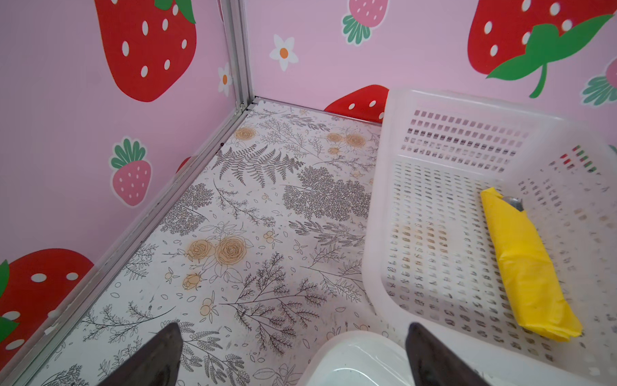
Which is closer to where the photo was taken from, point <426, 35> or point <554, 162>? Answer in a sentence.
Between point <426, 35> and point <554, 162>, the one that comes first in depth is point <554, 162>.
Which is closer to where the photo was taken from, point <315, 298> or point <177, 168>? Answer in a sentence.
Between point <315, 298> and point <177, 168>, the one that comes first in depth is point <315, 298>.
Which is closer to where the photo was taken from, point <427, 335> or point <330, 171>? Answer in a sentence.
Between point <427, 335> and point <330, 171>, the one that comes first in depth is point <427, 335>.
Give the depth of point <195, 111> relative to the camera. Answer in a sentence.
Judging by eye, point <195, 111> is 0.432 meters from the camera.
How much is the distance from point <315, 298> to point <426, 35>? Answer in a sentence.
In the real scene, point <315, 298> and point <426, 35> are separated by 0.444 meters, point to point.
